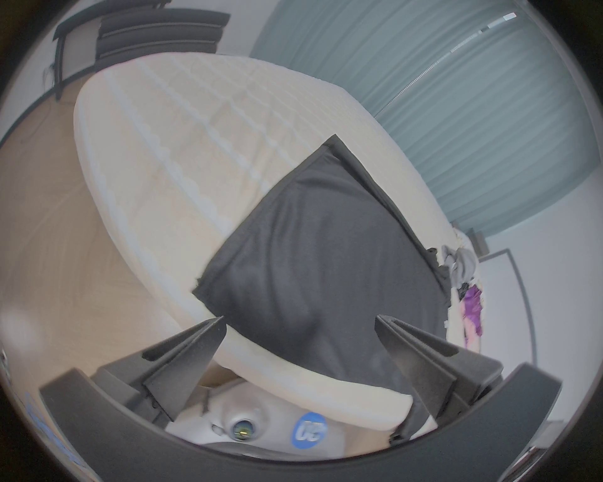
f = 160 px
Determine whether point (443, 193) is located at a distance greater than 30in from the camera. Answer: Yes.
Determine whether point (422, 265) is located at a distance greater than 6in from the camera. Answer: Yes.
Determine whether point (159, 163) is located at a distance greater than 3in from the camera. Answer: Yes.
